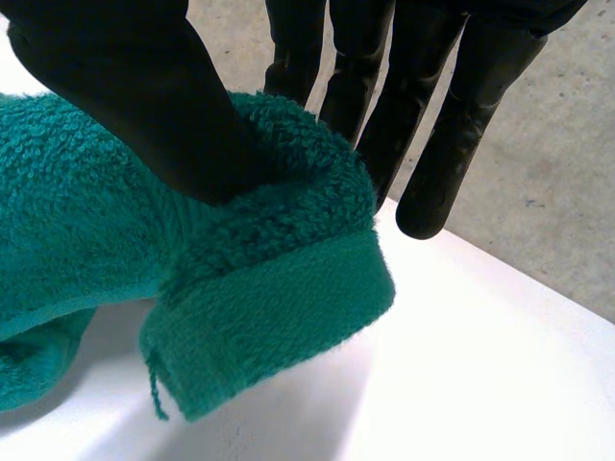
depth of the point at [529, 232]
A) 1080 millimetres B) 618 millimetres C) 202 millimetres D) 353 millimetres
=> B
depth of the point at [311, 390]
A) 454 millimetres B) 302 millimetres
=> B
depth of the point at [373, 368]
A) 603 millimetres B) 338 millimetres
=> B
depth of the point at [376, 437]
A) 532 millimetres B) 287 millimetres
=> B
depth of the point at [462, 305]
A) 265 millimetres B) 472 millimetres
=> B
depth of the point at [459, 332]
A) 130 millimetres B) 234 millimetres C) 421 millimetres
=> C
